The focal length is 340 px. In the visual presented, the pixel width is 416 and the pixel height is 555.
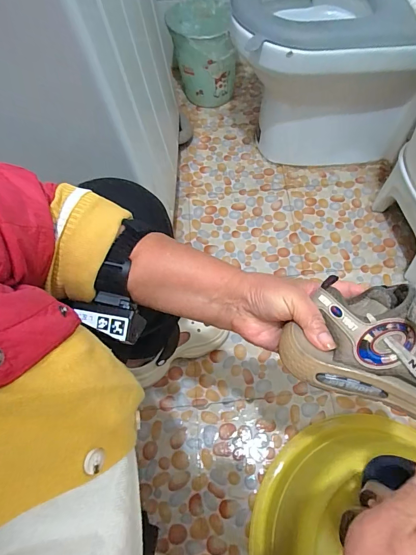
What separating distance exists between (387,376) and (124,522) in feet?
0.72

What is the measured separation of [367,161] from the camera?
1.02 meters

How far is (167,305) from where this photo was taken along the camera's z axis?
349 mm

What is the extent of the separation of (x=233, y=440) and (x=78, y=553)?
0.57 m

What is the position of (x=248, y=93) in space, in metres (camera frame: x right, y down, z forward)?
(0.160, -0.678, 1.235)

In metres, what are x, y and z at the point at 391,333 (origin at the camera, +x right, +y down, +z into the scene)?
(0.156, 0.046, 0.271)

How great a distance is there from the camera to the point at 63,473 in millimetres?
208

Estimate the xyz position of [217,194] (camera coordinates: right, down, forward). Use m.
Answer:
(0.037, -0.251, 1.028)

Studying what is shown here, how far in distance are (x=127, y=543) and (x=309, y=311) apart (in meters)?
0.21

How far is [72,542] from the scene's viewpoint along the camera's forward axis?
0.20m

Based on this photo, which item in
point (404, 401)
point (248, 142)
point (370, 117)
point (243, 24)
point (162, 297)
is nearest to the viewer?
point (404, 401)

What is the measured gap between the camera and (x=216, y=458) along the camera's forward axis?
0.71 m

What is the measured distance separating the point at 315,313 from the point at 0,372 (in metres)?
0.23

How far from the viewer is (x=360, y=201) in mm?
981

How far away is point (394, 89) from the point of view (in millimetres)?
822

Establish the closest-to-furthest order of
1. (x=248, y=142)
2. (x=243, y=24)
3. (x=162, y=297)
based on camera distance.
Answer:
1. (x=162, y=297)
2. (x=243, y=24)
3. (x=248, y=142)

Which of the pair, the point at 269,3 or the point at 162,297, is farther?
the point at 269,3

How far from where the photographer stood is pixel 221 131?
1146 millimetres

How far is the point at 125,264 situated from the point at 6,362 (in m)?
0.15

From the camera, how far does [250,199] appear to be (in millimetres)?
1009

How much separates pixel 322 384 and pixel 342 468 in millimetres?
350

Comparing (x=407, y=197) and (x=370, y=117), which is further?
(x=370, y=117)
